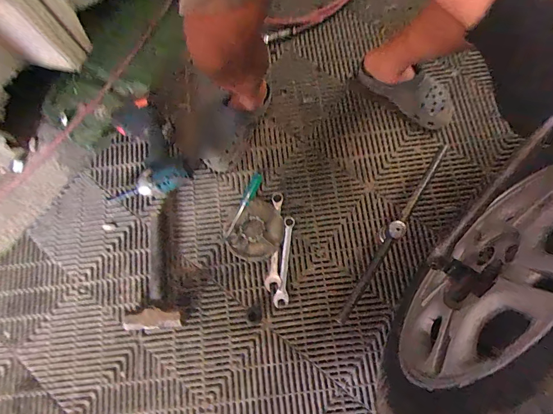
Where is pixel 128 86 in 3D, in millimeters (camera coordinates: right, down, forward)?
(-397, -324, 908)

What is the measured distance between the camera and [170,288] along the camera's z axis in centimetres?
74.6

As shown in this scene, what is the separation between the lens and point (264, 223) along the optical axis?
781 millimetres

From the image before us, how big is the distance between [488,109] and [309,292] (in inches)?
24.94

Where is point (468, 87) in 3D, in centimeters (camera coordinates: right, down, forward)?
(49.1, -30.4, 86.1)

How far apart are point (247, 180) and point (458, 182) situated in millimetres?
505

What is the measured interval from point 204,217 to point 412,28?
0.584 metres

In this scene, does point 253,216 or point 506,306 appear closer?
point 506,306

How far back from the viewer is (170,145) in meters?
0.840

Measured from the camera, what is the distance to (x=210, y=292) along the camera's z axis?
75.6 centimetres

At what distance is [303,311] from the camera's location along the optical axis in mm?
740

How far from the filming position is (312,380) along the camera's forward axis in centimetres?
70.1

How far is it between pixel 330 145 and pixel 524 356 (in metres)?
0.618

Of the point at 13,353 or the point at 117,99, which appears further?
the point at 117,99

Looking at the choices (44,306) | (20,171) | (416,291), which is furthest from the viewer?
(20,171)

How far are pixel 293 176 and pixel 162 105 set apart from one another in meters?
0.386

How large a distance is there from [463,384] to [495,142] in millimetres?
651

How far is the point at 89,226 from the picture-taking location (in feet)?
2.632

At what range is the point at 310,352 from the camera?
2.353ft

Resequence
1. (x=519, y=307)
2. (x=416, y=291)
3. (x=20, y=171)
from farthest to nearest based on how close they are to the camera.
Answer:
(x=20, y=171)
(x=416, y=291)
(x=519, y=307)

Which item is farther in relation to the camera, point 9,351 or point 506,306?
point 9,351

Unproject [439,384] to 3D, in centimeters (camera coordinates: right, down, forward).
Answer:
(20.2, 22.1, 41.9)

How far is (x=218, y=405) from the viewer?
0.685 metres
